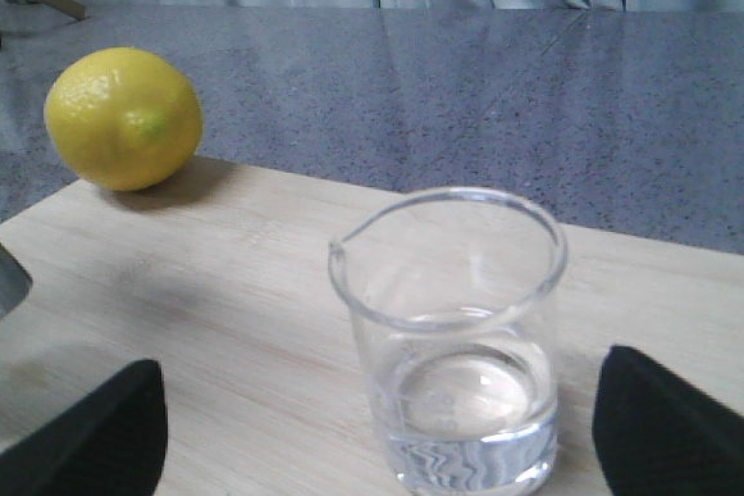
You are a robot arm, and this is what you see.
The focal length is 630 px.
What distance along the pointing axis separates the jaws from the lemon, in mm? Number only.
163
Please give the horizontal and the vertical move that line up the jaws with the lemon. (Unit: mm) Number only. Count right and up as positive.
-107, 24
